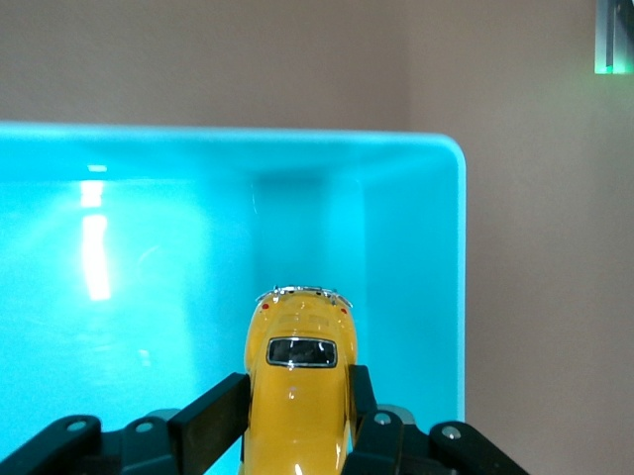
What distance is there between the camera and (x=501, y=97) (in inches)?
12.02

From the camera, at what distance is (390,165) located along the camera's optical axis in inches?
8.54

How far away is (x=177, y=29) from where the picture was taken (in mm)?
234

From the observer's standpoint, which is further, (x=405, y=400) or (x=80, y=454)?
(x=405, y=400)

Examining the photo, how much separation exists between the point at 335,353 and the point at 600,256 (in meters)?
0.33

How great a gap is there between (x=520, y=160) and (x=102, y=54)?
310 millimetres

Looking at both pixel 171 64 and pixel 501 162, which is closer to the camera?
pixel 171 64

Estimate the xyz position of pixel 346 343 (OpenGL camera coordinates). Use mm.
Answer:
(10, -41, -153)

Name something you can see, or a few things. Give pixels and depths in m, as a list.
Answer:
- cyan tray (416, 257): 0.211 m
- yellow beetle car (300, 381): 0.137 m

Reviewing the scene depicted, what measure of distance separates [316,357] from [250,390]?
30 millimetres

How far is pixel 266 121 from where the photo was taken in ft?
0.82

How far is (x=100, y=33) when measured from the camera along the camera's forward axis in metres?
0.22

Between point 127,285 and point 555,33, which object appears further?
point 555,33

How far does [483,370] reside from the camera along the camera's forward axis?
31.6 cm

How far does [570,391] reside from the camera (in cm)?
34.6

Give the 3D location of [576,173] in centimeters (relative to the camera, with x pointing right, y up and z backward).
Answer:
(22.4, 6.0, -33.3)

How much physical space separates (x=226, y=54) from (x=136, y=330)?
18.2 cm

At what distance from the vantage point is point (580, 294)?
34.2 centimetres
